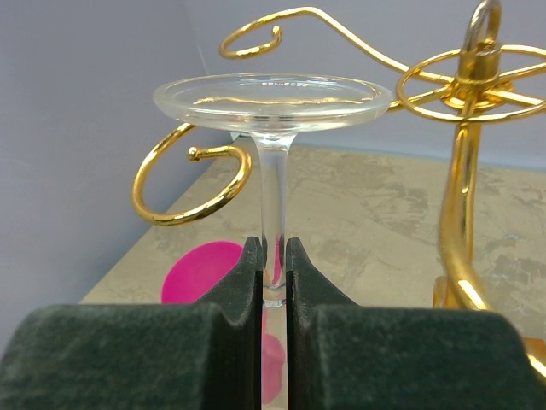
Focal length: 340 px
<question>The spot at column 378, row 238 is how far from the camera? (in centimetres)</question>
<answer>48.1</answer>
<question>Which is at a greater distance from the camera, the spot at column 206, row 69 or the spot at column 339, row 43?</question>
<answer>spot at column 206, row 69</answer>
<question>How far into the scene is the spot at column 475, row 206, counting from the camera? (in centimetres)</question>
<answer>48.1</answer>
